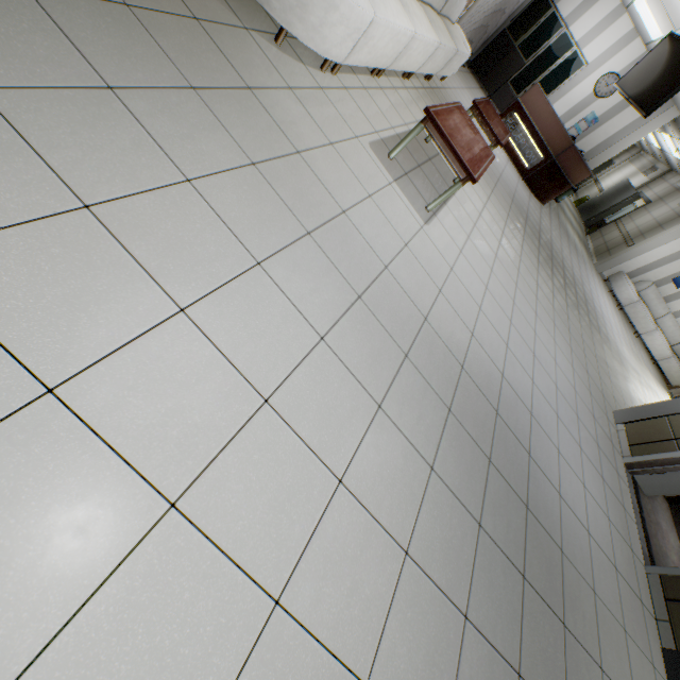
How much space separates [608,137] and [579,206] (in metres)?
7.32

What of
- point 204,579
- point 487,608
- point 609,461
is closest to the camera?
point 204,579

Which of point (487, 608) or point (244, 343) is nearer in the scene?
point (244, 343)

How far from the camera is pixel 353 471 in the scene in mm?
1604

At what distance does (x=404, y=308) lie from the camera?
2473 mm

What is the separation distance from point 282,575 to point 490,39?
13750mm

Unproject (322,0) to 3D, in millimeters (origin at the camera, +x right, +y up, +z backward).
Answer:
(-128, 2486, -2490)

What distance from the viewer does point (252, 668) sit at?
1.06 meters

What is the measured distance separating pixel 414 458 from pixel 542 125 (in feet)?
30.3

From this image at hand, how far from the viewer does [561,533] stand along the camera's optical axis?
2715mm

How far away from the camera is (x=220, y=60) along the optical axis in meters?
2.18

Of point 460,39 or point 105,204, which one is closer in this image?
point 105,204

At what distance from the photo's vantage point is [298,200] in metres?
2.14

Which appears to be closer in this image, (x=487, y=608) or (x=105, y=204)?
(x=105, y=204)

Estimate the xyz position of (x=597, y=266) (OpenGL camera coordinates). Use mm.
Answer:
(8898, 2550, -11742)

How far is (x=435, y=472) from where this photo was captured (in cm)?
199

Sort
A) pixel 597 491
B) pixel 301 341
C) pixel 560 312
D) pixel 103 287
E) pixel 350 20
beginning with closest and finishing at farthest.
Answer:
pixel 103 287, pixel 301 341, pixel 350 20, pixel 597 491, pixel 560 312

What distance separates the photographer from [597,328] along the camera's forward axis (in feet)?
24.4

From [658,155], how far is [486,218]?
16.6m

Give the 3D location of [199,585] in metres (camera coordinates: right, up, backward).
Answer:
(-0.43, -0.76, -1.05)

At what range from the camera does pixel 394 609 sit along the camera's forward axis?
1.46 metres

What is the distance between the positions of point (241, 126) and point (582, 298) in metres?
8.34

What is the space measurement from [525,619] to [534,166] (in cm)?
939
